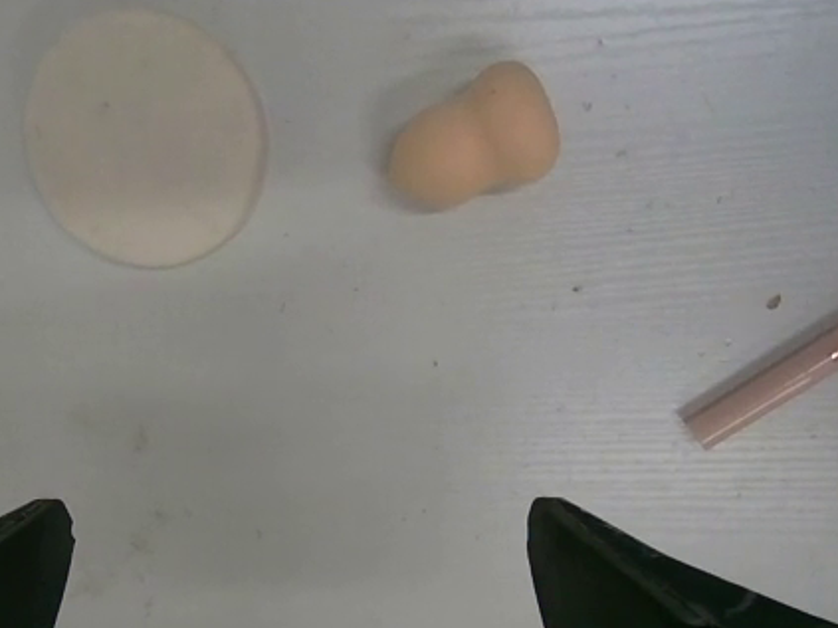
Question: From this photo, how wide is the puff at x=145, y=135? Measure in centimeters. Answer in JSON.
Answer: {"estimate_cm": 8.9}

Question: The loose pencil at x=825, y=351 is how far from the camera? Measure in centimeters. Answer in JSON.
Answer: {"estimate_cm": 28.2}

